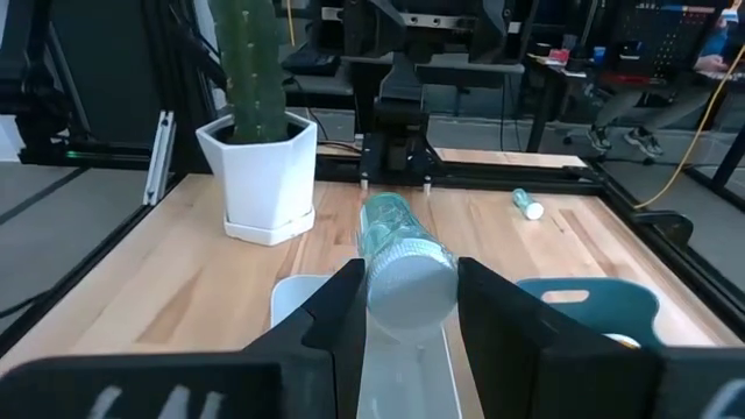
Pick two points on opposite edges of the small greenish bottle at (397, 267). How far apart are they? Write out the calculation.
Physical size ≈ 2.4 cm
Edges: (367, 272), (454, 258)
Size in the image = sqrt((454 - 367)^2 + (272 - 258)^2) = 88 px
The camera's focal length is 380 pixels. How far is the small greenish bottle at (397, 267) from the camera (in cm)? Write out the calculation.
Depth = focal length * physical size / size in the image = 380 * 2.4 / 88 = 10.4 cm
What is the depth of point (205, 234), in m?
0.499
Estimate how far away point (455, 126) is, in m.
3.476
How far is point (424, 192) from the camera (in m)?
0.640
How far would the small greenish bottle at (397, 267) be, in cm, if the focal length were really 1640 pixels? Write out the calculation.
Depth = focal length * physical size / size in the image = 1640 * 2.4 / 88 = 44.7 cm
